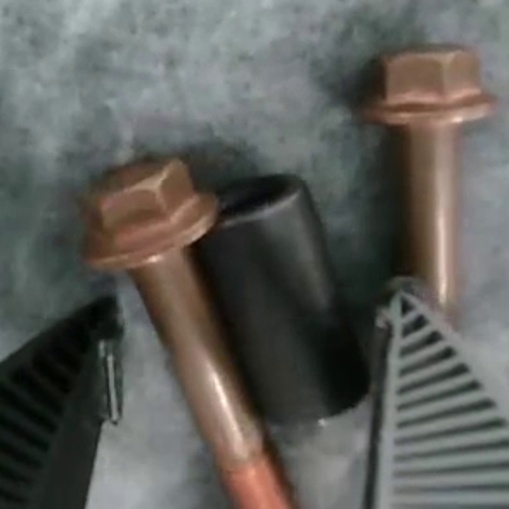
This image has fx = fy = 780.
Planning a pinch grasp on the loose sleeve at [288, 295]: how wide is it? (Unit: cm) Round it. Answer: Close to 2 centimeters.
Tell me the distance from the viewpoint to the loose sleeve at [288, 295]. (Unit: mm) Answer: That's 114 millimeters.
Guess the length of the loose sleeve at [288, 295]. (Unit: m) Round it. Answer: Somewhere around 0.04 meters.
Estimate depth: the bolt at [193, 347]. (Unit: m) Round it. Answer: I'd say 0.12 meters.
